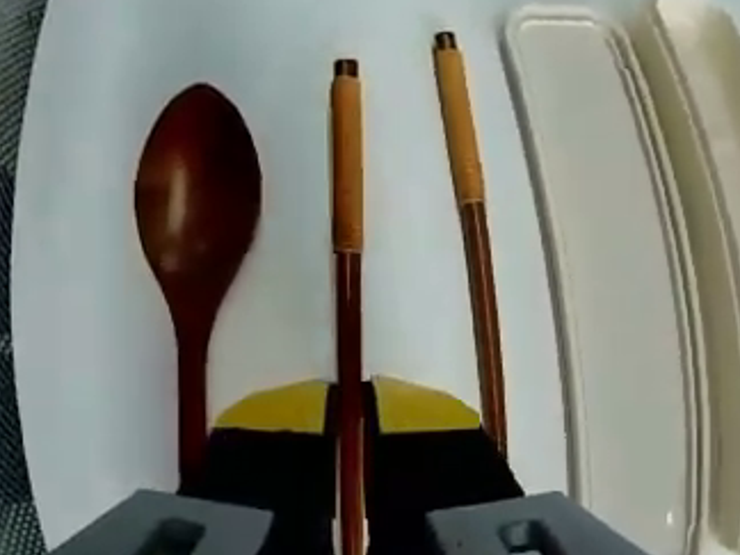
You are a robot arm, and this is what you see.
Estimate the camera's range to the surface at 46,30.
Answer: Roughly 14.6cm.
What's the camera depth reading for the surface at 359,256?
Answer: Roughly 14.5cm.
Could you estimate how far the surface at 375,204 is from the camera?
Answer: Roughly 14.9cm.
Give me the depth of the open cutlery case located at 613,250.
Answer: Roughly 15.2cm.
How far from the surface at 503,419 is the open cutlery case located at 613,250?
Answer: Roughly 6.7cm.
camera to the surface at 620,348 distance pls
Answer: Roughly 14.9cm.
